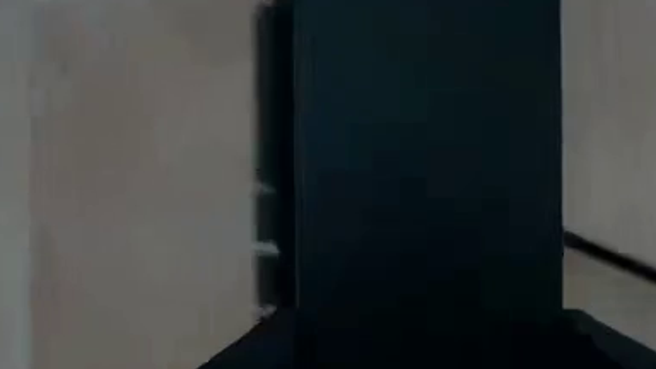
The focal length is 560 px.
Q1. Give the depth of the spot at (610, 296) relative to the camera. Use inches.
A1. Looks like 6.5 inches.

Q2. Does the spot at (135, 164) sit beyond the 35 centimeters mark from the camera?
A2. No.

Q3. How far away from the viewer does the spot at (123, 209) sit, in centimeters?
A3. Maybe 19.5 centimeters.

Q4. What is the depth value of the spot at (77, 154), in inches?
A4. Maybe 7.9 inches.

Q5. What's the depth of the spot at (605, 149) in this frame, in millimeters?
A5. It's 174 millimeters away.

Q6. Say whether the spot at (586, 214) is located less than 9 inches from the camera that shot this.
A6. Yes.

